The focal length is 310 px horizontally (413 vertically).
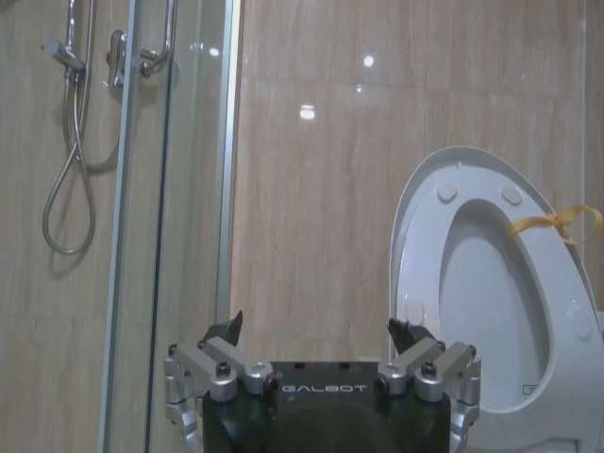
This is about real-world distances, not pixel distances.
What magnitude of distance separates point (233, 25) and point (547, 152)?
97.9 centimetres

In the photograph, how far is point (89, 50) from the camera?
0.907 metres

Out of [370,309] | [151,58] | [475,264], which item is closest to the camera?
[151,58]

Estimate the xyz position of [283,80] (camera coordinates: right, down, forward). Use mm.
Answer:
(-58, -350, 950)

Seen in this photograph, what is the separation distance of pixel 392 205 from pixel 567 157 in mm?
535

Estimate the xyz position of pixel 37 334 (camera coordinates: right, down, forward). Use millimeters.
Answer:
(-762, 225, 879)

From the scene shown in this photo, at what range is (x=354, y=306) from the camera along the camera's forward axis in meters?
0.858

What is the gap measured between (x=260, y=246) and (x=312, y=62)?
46.1 centimetres

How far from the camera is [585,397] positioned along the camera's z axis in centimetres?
49.0

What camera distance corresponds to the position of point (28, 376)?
86.6 cm

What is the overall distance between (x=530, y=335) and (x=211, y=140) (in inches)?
31.48

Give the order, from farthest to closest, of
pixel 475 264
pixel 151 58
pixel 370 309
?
1. pixel 370 309
2. pixel 475 264
3. pixel 151 58

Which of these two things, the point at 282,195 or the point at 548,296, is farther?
the point at 282,195

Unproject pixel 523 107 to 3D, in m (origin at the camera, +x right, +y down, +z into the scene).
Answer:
(0.677, -0.282, 0.918)

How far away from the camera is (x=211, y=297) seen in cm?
81.9

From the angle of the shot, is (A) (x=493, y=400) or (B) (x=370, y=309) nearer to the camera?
(A) (x=493, y=400)

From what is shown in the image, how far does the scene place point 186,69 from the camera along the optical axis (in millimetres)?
627

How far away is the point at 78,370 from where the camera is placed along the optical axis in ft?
2.836

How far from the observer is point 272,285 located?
86.1 centimetres

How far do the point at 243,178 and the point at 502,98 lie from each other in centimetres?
81.4

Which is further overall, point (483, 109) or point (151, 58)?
point (483, 109)

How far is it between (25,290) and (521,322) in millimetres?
1276

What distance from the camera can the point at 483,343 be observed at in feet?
1.996
